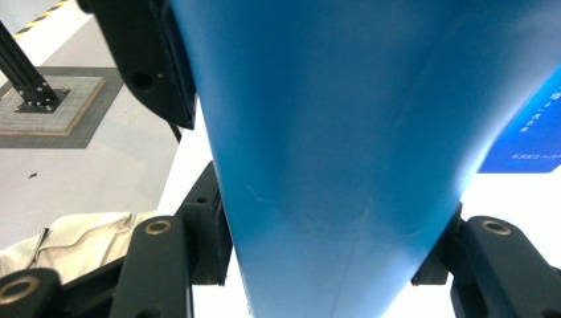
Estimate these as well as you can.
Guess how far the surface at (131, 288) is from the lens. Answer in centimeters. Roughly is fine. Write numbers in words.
five centimetres
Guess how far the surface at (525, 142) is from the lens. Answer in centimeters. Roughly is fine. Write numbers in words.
twenty-five centimetres
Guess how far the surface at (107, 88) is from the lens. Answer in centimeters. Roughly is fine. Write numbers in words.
one hundred thirty-nine centimetres
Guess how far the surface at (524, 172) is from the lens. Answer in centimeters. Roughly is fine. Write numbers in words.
twenty-nine centimetres
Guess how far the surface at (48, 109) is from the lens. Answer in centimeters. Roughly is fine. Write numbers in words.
one hundred twenty-three centimetres
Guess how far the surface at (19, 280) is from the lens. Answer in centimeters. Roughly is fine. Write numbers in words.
six centimetres
